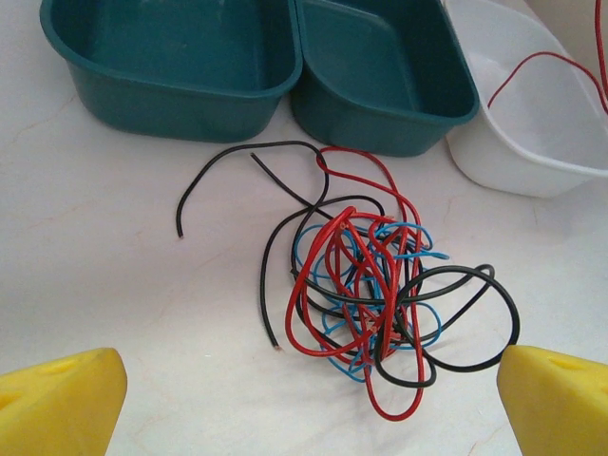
### Compute the depth of the spot at pixel (484, 208) in camera coordinates.
Roughly 35.8 centimeters.

### Compute the depth of the spot at pixel (238, 65) in camera coordinates.
Roughly 34.0 centimeters.

### Compute the depth of the spot at pixel (475, 423) in camera coordinates.
Roughly 25.2 centimeters.

### Compute the depth of the spot at pixel (64, 150) in camera coordinates.
Roughly 25.1 centimeters.

### Compute the depth of the spot at pixel (323, 218) in camera coordinates.
Roughly 29.2 centimeters.

